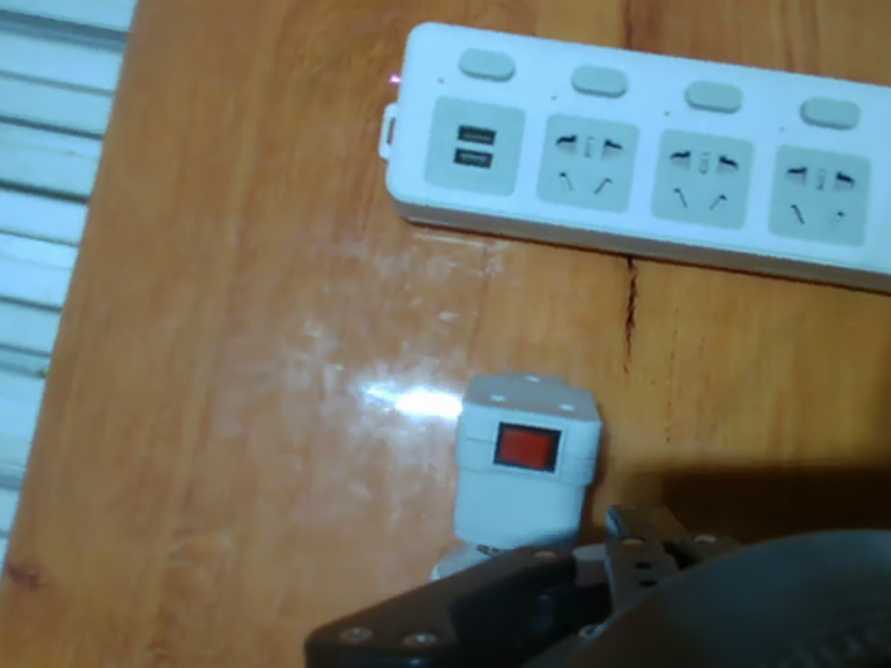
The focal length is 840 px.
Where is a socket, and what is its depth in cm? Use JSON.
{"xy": [704, 160], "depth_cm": 30.6}
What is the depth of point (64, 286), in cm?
33.9
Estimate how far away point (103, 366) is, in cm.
33.3
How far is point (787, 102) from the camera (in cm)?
30.7
